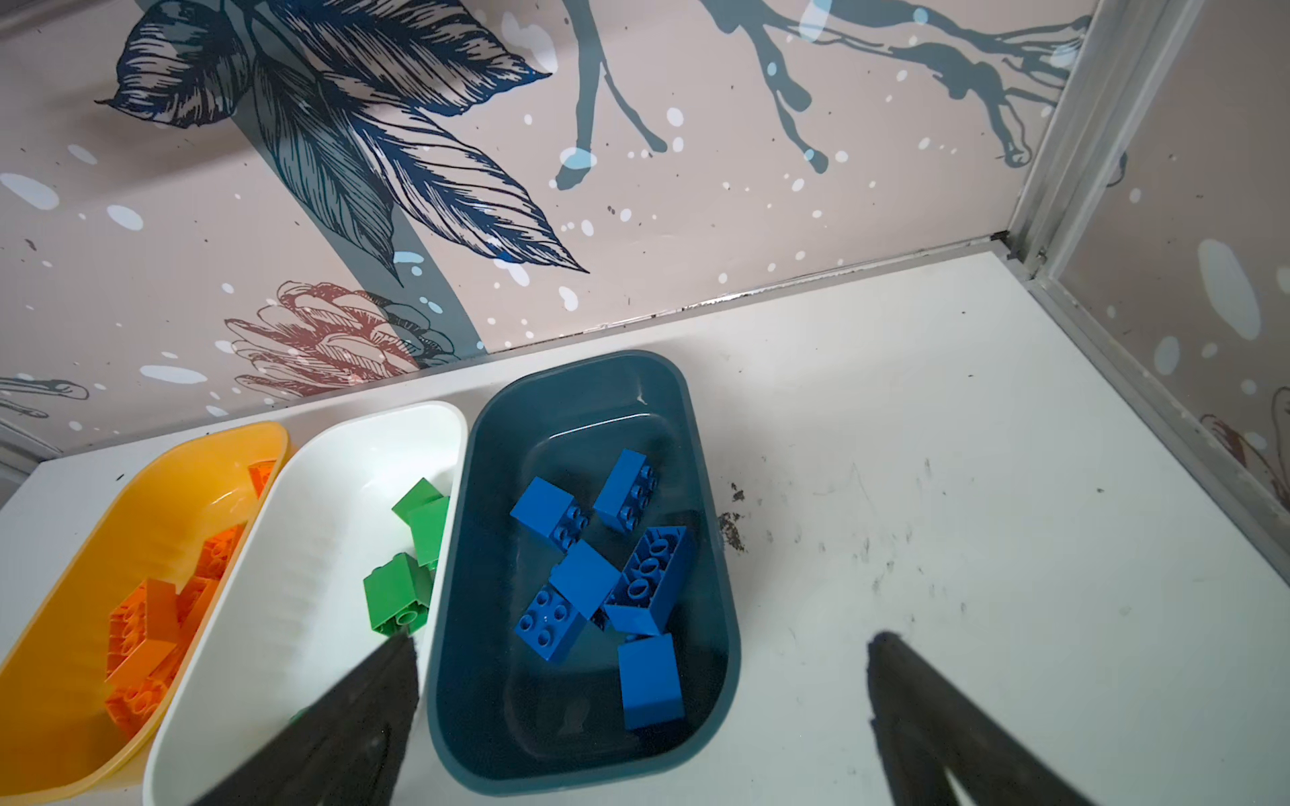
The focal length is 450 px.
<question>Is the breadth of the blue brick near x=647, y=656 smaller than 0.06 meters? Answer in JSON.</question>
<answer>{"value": true}</answer>
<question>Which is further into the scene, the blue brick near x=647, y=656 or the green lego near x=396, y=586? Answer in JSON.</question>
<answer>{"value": "green lego"}</answer>
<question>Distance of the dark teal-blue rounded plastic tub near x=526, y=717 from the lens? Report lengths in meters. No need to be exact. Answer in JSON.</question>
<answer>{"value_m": 0.27}</answer>
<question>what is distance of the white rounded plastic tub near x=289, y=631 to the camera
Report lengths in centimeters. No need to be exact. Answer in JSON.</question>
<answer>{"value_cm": 33}</answer>
